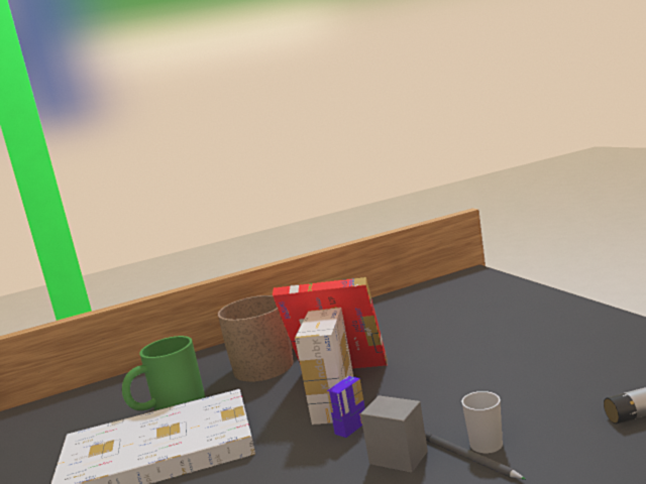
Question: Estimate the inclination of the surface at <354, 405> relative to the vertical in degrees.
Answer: 0 degrees

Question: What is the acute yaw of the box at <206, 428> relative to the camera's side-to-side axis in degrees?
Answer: 13 degrees

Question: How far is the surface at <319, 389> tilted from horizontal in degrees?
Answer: 90 degrees

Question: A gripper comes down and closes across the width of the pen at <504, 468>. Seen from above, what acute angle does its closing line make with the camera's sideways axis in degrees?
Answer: 36 degrees

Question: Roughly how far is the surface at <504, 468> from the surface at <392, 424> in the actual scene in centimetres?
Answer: 10.8 centimetres

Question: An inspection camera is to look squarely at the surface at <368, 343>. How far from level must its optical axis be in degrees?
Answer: 27 degrees

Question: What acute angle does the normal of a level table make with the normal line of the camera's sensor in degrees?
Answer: 77 degrees

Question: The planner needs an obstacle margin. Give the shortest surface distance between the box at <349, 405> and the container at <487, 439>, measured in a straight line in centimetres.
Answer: 12.0 centimetres

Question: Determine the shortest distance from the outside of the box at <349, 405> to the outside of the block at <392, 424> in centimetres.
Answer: 4.6 centimetres

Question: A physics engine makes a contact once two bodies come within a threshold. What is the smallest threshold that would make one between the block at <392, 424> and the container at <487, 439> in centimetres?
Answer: 4.0 centimetres

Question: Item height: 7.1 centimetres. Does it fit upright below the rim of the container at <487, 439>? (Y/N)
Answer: N

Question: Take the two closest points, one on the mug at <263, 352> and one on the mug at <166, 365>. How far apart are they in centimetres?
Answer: 5.0 centimetres

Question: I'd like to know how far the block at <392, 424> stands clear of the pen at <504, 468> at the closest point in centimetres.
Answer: 1.2 centimetres

